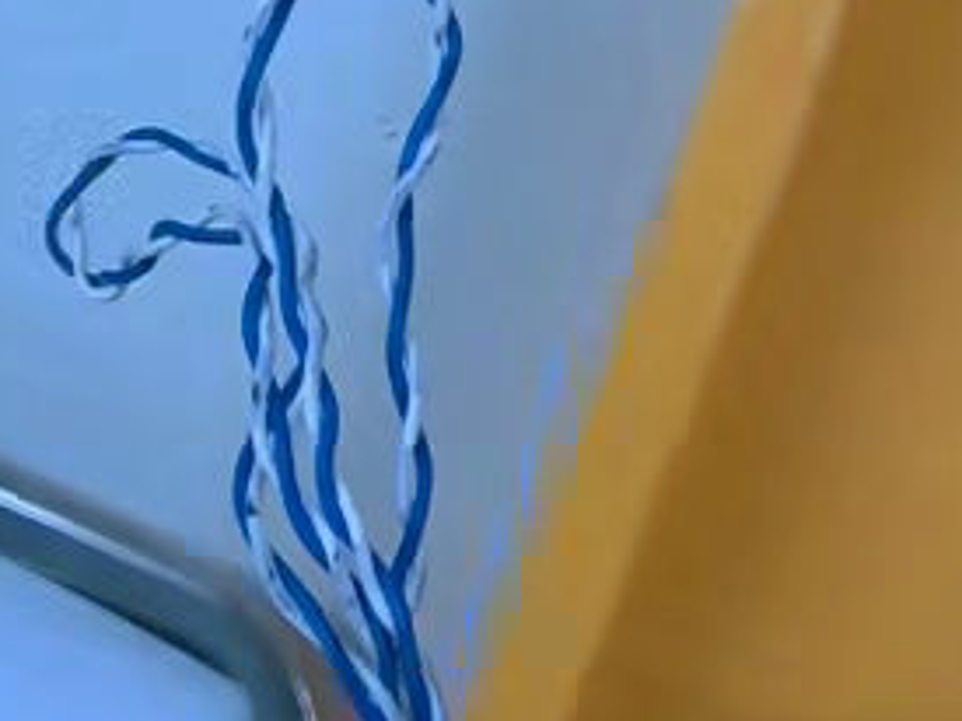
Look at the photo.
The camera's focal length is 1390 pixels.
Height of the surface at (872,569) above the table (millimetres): 0
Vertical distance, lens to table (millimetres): 289
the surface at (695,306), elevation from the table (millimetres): 67
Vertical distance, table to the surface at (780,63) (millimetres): 69
